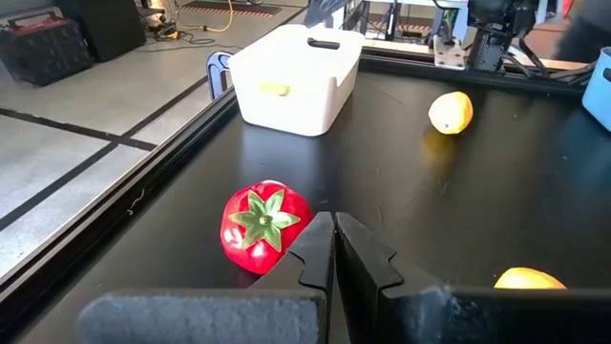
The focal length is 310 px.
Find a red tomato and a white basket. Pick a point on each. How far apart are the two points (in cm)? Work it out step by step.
Red tomato: pixel (268, 215), depth ≈ 22.0 cm
White basket: pixel (293, 76), depth ≈ 35.4 cm
Difference in the image plane ≈ 14.1 cm
Depth difference = 35.4 - 22.0 = 13.4 cm
Total distance = √(difference in the image plane² + depth difference²) = √(14.1² + 13.4²) = 19.5 cm
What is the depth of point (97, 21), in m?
2.777
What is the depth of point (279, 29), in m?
0.484
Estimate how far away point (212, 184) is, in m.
0.329
